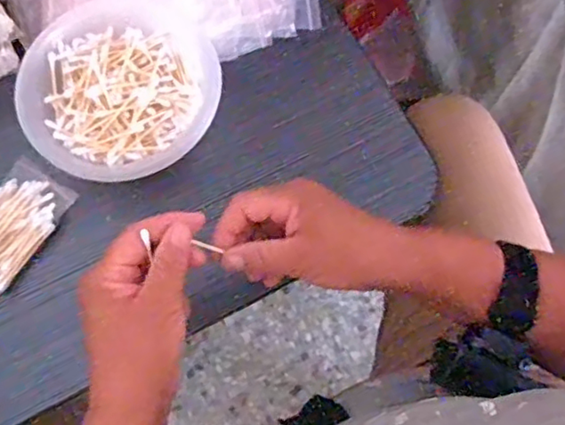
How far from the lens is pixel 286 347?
0.975 metres

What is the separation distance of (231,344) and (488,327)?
63.3cm

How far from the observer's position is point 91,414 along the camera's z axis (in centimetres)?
35.4

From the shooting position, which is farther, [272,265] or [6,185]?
[6,185]

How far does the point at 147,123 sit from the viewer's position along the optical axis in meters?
0.499

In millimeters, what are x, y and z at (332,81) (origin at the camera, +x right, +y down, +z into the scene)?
(48, -127, 575)

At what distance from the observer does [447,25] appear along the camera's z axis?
69.2cm

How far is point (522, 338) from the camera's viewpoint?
0.385m

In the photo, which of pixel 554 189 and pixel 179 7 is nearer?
pixel 179 7

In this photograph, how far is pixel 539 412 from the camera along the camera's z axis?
30.4cm

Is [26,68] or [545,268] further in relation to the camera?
[26,68]

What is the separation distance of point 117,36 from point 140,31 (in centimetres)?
2.4

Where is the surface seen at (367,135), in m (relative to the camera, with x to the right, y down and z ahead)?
(0.082, -0.073, 0.567)

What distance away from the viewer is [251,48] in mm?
555

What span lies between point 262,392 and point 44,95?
0.613 metres

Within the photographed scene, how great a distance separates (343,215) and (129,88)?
0.736 feet

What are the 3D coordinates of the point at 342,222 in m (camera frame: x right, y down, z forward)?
(0.040, 0.006, 0.397)

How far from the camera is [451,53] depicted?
707 mm

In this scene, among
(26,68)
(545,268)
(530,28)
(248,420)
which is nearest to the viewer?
(545,268)

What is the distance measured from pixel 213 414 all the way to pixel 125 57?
629mm

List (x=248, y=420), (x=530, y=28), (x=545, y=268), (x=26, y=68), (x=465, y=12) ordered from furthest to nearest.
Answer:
(x=248, y=420), (x=465, y=12), (x=530, y=28), (x=26, y=68), (x=545, y=268)

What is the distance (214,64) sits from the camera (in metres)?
0.510
